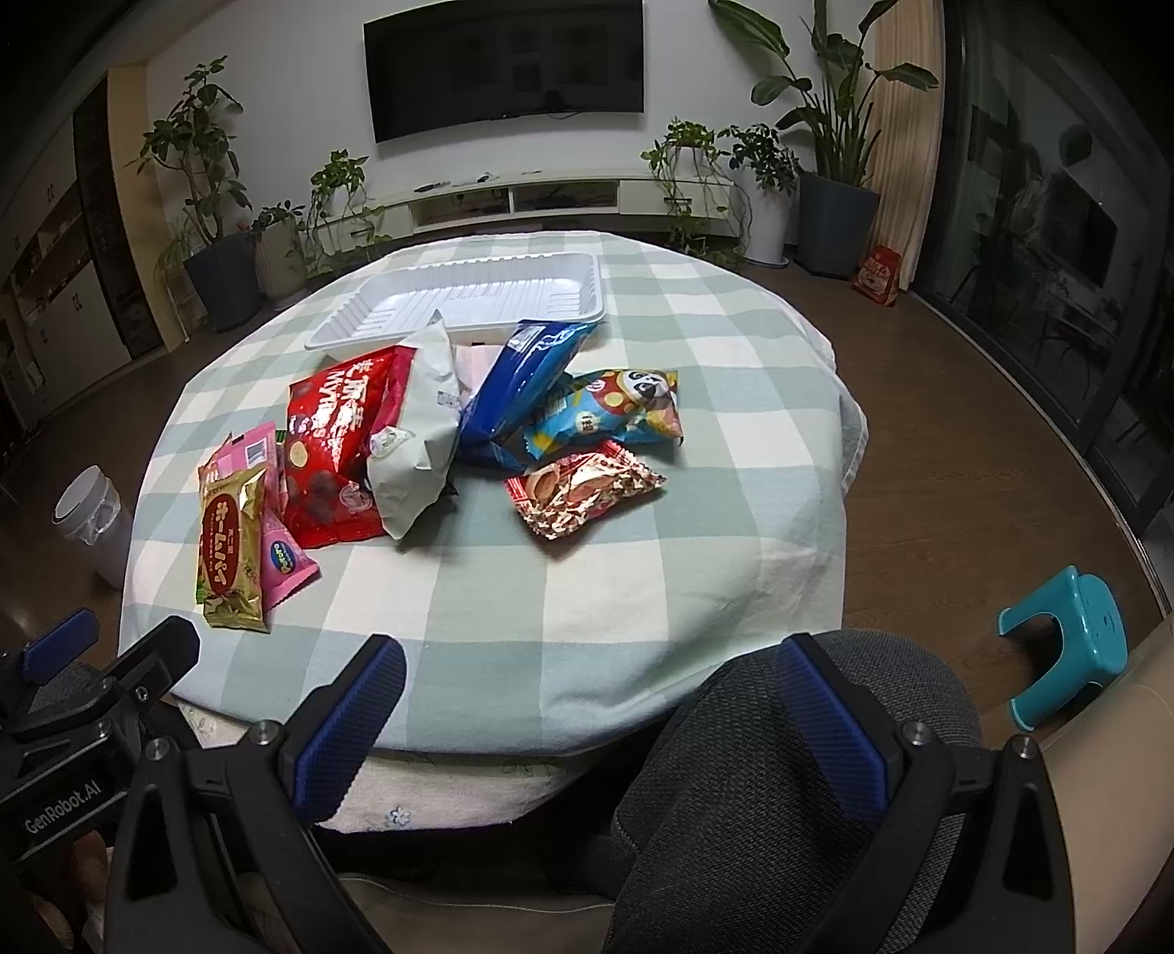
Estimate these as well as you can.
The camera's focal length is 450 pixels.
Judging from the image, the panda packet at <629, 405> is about 8.2 cm long.
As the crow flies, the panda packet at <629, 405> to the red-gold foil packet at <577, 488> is 6.2 cm.
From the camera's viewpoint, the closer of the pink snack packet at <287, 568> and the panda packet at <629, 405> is the pink snack packet.
